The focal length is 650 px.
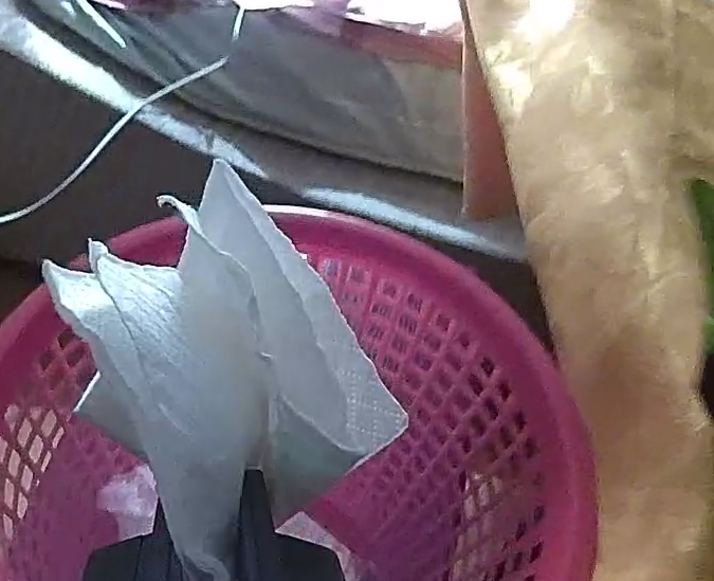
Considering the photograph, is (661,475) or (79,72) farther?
(79,72)

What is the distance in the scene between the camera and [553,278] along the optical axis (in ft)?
0.81

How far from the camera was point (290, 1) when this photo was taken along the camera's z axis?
25.54 inches

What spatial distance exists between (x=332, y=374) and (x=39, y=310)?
143 millimetres

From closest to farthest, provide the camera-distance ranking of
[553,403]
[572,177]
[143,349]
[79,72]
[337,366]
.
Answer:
[143,349]
[337,366]
[553,403]
[572,177]
[79,72]

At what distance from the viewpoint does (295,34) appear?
2.153ft

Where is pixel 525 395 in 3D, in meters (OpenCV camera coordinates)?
(0.061, 0.036, 0.228)

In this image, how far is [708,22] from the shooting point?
1.228 feet

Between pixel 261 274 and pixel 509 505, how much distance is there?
16.0 cm

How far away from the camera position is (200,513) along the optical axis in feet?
0.30

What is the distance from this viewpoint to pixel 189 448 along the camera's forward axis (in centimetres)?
9.3

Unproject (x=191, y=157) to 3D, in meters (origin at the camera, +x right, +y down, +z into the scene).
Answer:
(-0.174, -0.146, 0.682)

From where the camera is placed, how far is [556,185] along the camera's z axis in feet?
0.87

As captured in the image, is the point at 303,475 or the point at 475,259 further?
the point at 475,259

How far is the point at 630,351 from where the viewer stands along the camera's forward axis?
19.2 cm

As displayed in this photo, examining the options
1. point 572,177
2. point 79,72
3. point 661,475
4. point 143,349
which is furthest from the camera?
point 79,72

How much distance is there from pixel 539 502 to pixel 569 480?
0.053ft

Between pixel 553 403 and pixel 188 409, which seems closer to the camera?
pixel 188 409

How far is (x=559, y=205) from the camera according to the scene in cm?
25.8

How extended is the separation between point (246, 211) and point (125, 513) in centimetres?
20.7

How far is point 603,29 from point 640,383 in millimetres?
212

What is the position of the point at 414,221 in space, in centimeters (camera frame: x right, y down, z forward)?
(6.3, -7.3, 70.1)

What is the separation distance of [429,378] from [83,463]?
0.15m
